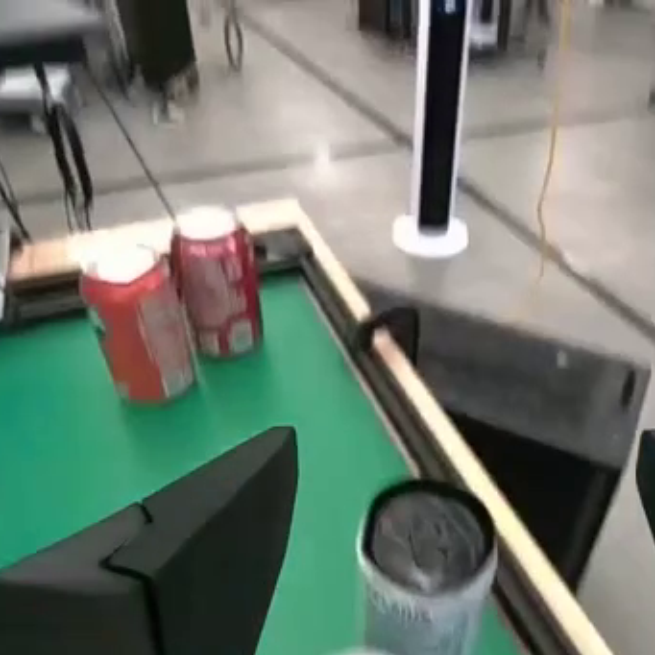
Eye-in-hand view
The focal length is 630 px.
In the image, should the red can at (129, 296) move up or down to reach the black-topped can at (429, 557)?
down
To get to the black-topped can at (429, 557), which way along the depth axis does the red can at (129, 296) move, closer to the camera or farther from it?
closer
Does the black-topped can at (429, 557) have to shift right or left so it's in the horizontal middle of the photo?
left
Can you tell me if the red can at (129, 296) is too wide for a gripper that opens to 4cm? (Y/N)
Y
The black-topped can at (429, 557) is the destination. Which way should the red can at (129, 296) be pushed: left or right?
right
